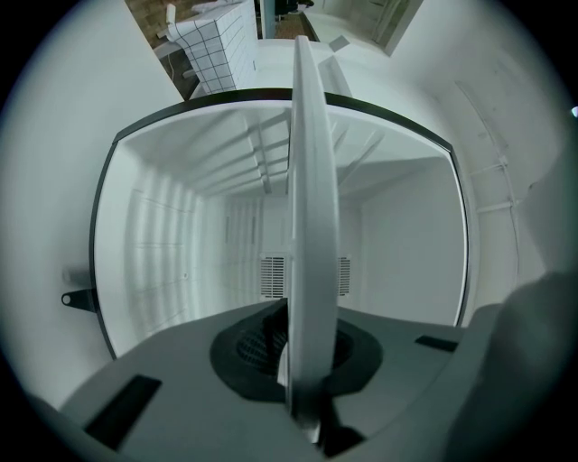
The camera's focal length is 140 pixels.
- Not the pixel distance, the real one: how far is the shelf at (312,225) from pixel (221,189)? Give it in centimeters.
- Approximately 25cm
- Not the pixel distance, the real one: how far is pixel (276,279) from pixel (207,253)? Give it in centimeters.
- Approximately 17cm
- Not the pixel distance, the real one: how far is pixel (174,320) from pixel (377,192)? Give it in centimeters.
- Approximately 46cm
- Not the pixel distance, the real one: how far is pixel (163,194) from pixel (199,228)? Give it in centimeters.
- Approximately 12cm
